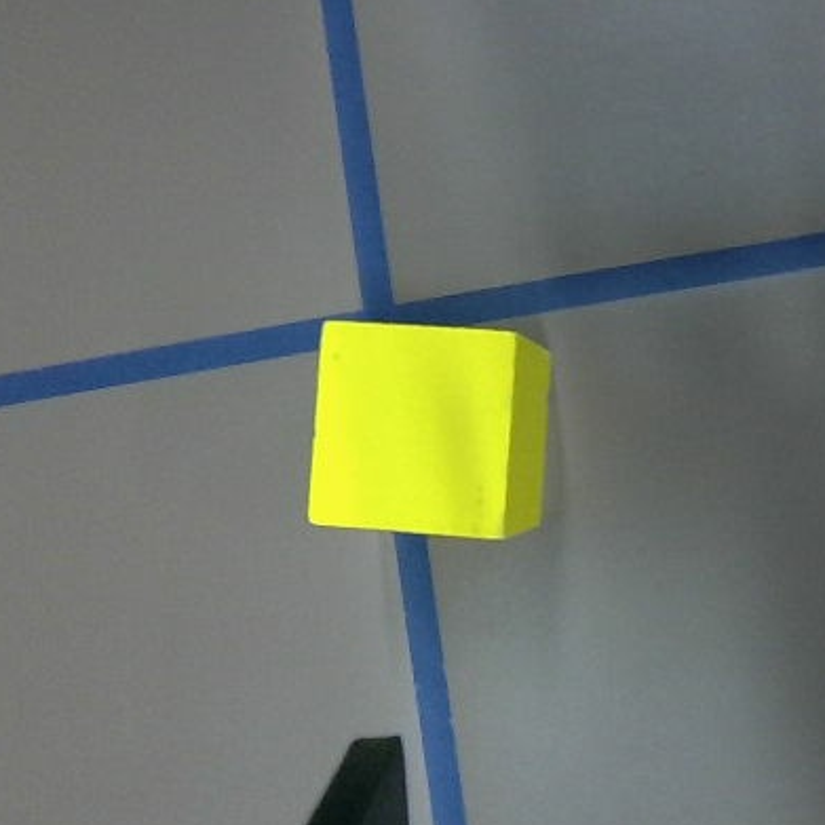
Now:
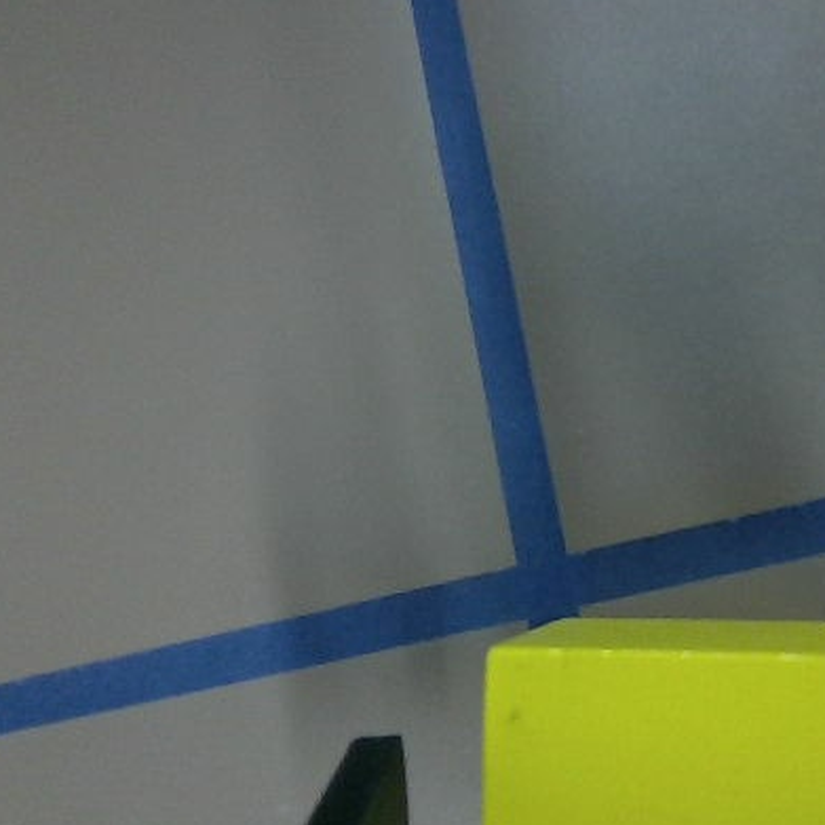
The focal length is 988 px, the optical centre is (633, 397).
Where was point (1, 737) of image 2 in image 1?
[10, 411]
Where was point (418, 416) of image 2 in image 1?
[302, 209]
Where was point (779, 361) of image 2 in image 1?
[538, 185]
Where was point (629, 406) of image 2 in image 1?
[441, 209]
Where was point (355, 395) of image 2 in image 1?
[260, 192]
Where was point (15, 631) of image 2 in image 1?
[21, 341]
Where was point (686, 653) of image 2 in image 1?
[441, 333]
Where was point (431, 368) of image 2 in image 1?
[312, 177]
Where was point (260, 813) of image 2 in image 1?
[187, 462]
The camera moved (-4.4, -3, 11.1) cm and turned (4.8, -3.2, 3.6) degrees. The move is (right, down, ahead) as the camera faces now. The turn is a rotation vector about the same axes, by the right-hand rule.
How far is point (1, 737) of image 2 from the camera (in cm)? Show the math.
Same point in image 1: (10, 411)
Lens distortion: small
Corrected for the turn = (10, 411) rotated by (-4.8, 3.2, -3.6) degrees = (86, 529)
Disparity in y = 529 − 737 = -208 px
Pixels from centre = 529 − 397 = 132 px
Depth = (focal length × move down − pixels from centre × move ahead) ÷ disparity = (988 × (-3) − 132 × 11.1) ÷ (-208) = (-2964 − 1465.2) ÷ (-208) = -4429.2 ÷ (-208) = 21.3 cm
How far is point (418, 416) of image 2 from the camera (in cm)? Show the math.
Same point in image 1: (302, 209)
Lens distortion: small
Corrected for the turn = (302, 209) rotated by (-4.8, 3.2, -3.6) degrees = (357, 315)
Disparity in y = 315 − 416 = -101 px
Pixels from centre = 315 − 397 = -82 px
Depth = (focal length × move down − pixels from centre × move ahead) ÷ disparity = (988 × (-3) − (-82) × 11.1) ÷ (-101) = (-2964 − (-910.2)) ÷ (-101) = -2053.8 ÷ (-101) = 20.3 cm
